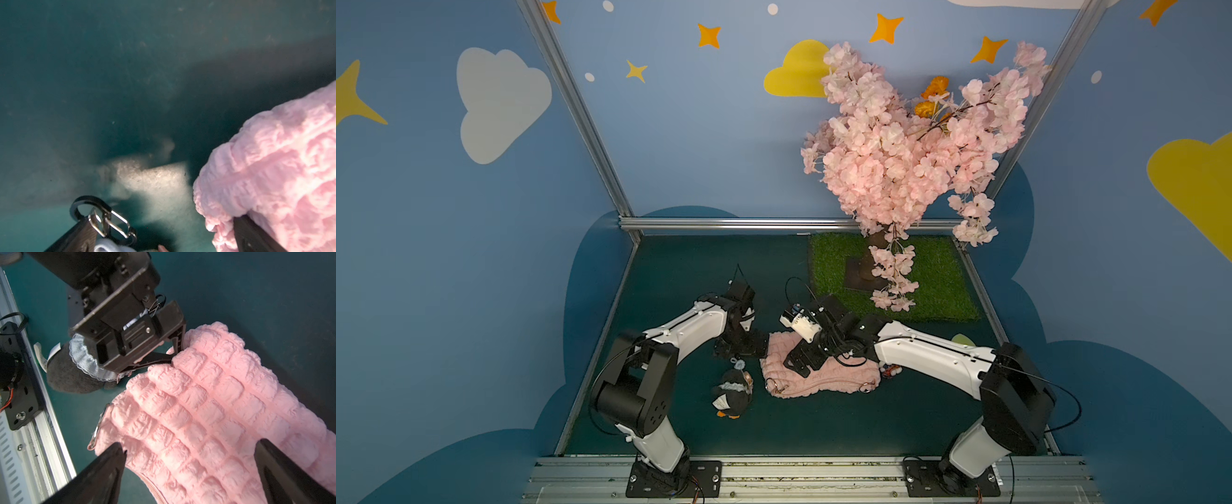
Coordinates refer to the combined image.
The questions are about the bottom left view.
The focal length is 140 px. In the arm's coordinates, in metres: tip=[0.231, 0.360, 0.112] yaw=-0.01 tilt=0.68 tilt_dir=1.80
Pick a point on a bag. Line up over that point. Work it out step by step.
Bag: pixel (202, 416)
Spot straight below the gripper: (194, 438)
Offset right in the image ≈ 0.009 m
Offset up in the image ≈ 0.019 m
Image right, in the arm's axes = (cos(yaw), sin(yaw)) = (cos(-0.01), sin(-0.01)) = (1.000, -0.010)
Image up, in the arm's axes = (-sin(yaw), cos(yaw)) = (0.010, 1.000)
Move = offset right · image right + offset up · image up = 0.009 · (1.000, -0.010) + 0.019 · (0.010, 1.000) = (0.009, 0.019) m
Goal = tip + move = (0.231, 0.360) + (0.009, 0.019) = (0.240, 0.379) m
Length of the move = √(0.009² + 0.019²) = 0.021 m
Lined up before moving (within 0.02 m)? 0.021 ≥ 0.02, so no
